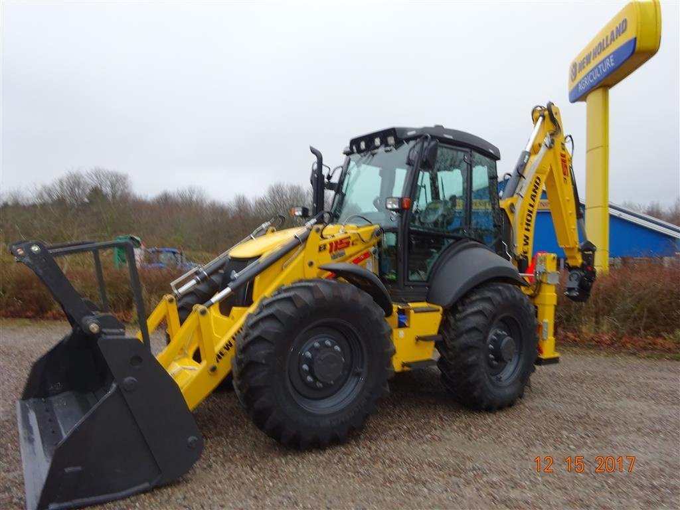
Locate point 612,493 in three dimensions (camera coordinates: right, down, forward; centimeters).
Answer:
(163, 142, 323)

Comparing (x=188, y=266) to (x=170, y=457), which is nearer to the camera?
(x=170, y=457)

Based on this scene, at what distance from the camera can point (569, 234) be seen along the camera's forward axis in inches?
240

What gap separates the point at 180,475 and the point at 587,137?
10.8 metres

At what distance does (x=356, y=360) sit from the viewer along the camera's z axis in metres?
3.89

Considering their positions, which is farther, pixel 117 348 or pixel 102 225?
pixel 102 225

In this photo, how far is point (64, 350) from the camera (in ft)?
12.8

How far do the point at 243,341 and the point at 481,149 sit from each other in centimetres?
305

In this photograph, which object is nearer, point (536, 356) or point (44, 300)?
point (536, 356)

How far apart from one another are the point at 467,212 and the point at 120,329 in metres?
3.22

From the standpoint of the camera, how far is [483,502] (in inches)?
121

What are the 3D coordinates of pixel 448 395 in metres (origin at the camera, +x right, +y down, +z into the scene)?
(1.03, 1.33, 5.15)

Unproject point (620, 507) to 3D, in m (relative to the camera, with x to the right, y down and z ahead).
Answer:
(1.59, 1.43, 3.07)

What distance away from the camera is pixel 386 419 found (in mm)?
4438

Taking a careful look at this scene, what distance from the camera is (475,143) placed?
201 inches

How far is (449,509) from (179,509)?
1457 millimetres

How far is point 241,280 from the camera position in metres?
3.85

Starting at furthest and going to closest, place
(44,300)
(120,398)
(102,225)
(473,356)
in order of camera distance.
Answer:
(102,225) → (44,300) → (473,356) → (120,398)

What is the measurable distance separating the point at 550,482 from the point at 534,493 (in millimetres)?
219

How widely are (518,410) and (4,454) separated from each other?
4011 mm

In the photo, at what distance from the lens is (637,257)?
380 inches

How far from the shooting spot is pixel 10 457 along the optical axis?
3.62m

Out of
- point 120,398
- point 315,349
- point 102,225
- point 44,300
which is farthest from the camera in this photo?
point 102,225
